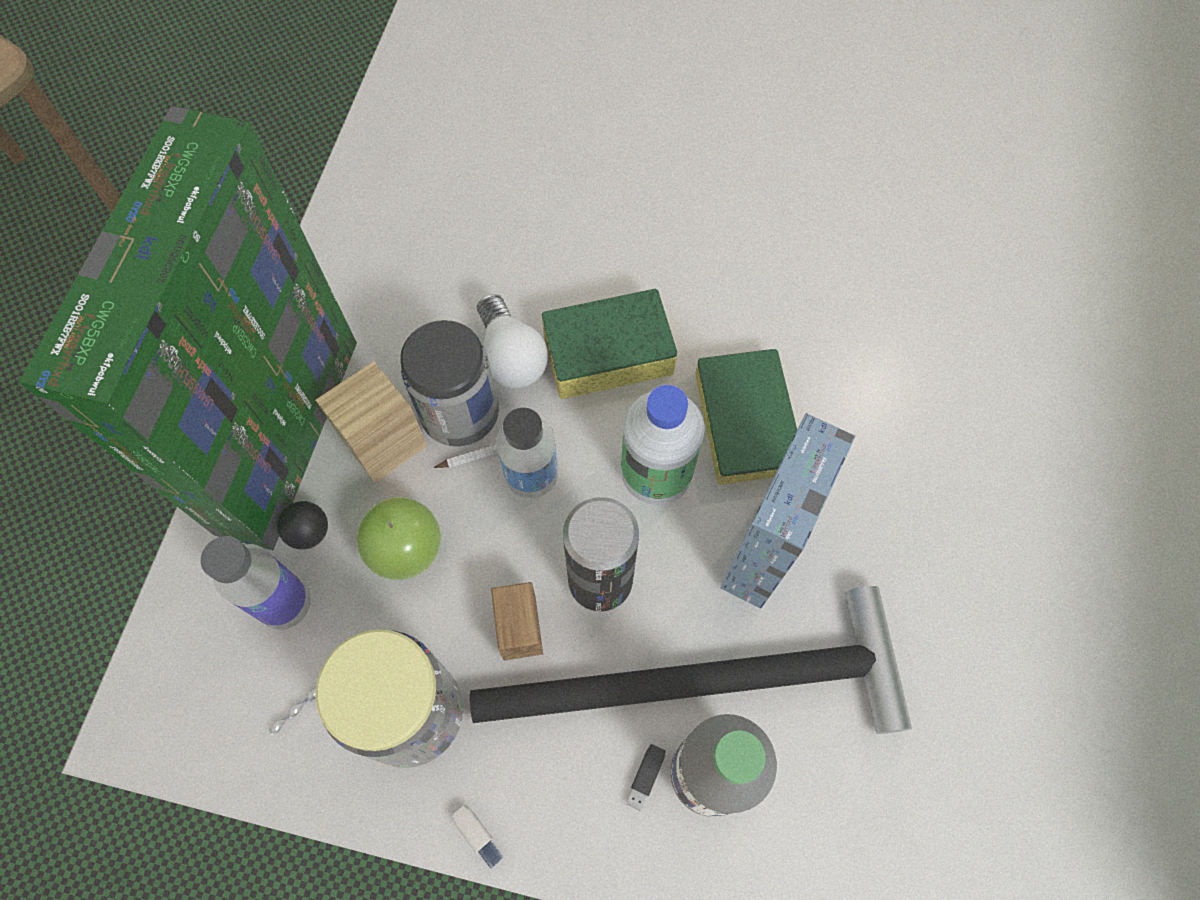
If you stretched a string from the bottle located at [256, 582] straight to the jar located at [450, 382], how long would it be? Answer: around 20.2 cm
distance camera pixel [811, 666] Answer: around 71.4 cm
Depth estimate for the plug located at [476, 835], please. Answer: around 67.9 cm
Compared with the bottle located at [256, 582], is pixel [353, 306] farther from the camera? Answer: yes
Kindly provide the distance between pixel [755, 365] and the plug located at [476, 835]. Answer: around 44.1 cm
